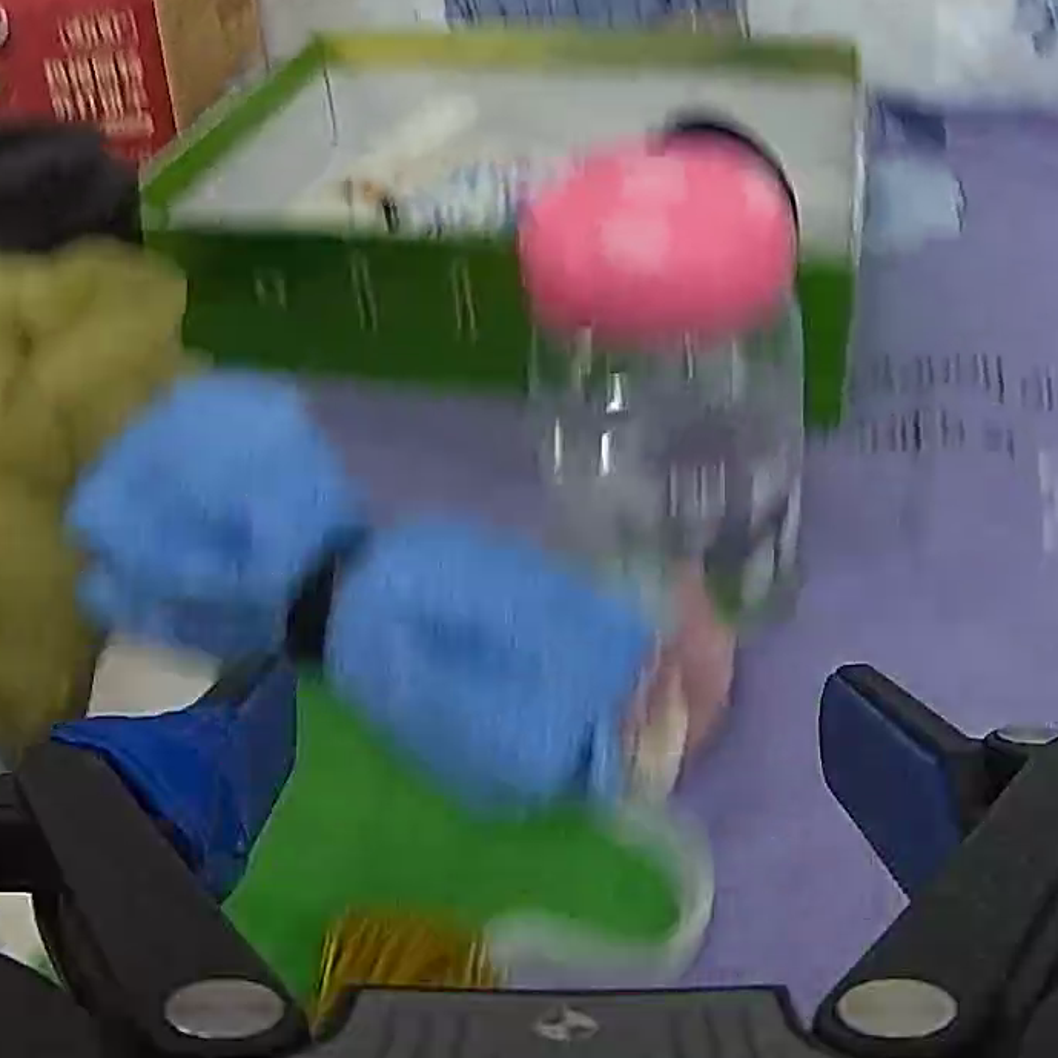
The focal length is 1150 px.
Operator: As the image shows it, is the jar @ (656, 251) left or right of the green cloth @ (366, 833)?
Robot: right
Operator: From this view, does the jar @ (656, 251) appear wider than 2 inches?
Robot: Yes
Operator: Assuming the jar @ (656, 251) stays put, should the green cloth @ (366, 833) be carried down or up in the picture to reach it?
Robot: up
